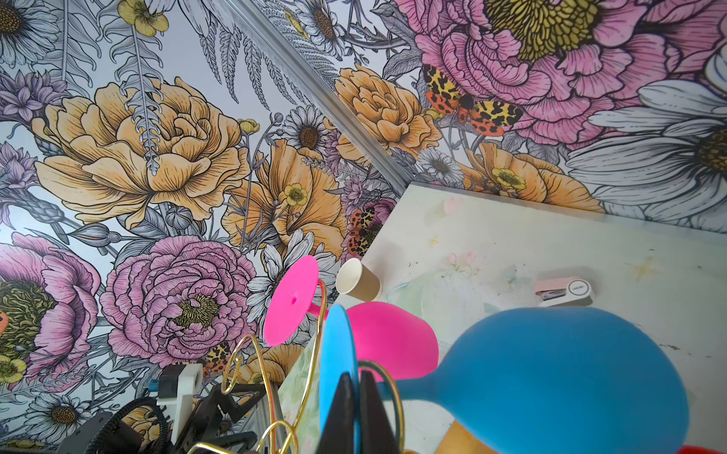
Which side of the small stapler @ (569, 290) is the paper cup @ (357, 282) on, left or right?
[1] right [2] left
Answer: 2
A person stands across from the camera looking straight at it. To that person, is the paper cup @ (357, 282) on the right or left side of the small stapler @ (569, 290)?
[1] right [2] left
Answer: 1
